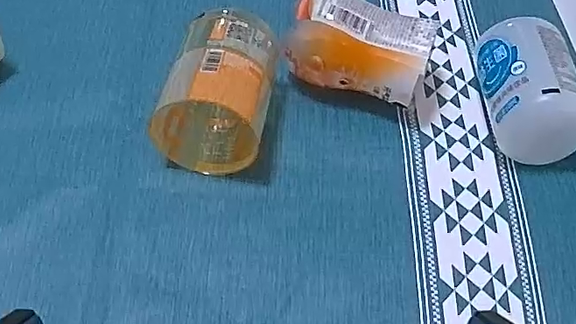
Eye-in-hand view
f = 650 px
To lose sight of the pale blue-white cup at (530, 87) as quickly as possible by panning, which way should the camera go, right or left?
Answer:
Left
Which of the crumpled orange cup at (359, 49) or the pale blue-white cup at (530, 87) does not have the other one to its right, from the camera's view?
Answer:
The pale blue-white cup
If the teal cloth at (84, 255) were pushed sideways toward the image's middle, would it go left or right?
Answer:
Right
